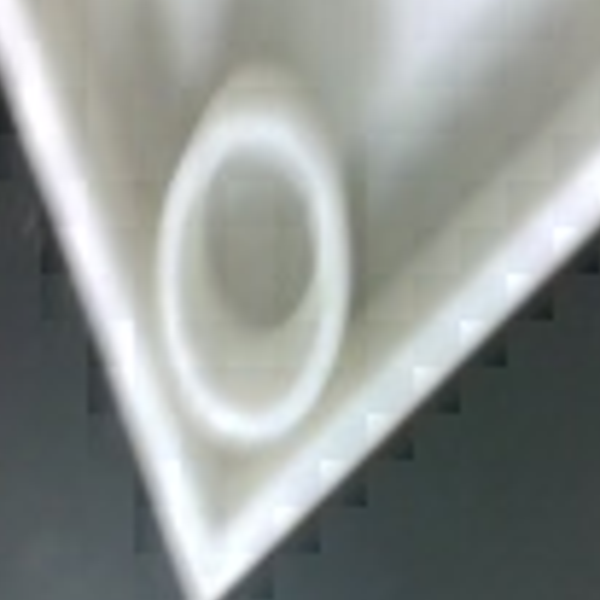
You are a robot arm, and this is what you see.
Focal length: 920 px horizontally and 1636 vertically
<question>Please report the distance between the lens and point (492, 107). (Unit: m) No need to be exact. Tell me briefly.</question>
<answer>Point (492, 107) is at a depth of 0.18 m.</answer>
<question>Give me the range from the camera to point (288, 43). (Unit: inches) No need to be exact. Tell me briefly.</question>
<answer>In camera coordinates, point (288, 43) has a depth of 7 in.</answer>
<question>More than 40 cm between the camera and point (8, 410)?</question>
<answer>No</answer>
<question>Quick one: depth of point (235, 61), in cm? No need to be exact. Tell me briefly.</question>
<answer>The z-distance from the camera to point (235, 61) is 18 cm.</answer>
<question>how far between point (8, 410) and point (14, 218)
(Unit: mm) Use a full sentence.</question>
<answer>A straight line from point (8, 410) to point (14, 218) would be 23 mm long.</answer>
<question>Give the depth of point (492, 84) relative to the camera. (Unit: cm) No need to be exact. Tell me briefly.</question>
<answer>Point (492, 84) has a depth from the camera of 18 cm.</answer>
